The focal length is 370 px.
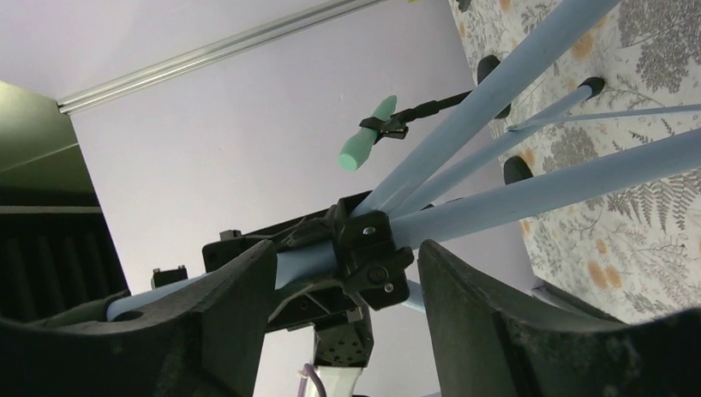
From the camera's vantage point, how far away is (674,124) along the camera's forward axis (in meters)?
0.298

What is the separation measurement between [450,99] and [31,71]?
0.845 m

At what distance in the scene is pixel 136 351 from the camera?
0.051 m

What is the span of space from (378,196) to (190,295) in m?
0.099

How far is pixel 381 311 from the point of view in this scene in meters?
0.818

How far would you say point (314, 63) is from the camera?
0.847 metres

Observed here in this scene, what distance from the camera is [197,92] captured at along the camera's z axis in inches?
34.51

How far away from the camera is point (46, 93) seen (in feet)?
2.784

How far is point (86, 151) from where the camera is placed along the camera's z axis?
2.982 feet

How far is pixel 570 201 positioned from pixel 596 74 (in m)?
0.281

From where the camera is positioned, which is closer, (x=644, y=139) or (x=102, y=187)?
(x=644, y=139)

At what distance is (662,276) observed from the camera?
367 mm

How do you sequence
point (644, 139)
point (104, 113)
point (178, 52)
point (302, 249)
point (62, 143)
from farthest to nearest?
1. point (62, 143)
2. point (104, 113)
3. point (178, 52)
4. point (644, 139)
5. point (302, 249)

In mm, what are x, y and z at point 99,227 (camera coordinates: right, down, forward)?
(-1550, 180, 2265)

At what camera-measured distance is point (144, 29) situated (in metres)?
0.734

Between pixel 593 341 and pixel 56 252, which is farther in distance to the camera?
pixel 56 252

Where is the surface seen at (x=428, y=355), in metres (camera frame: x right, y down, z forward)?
(0.172, 0.345, 0.809)

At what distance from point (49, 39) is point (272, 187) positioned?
0.498 metres

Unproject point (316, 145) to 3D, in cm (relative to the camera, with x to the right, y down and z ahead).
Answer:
(-7.7, -12.1, 84.5)

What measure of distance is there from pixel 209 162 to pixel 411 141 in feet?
1.552

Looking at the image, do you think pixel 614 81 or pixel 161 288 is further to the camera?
pixel 614 81

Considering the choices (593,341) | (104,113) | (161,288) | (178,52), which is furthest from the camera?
(104,113)

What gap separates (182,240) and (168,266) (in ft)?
0.239
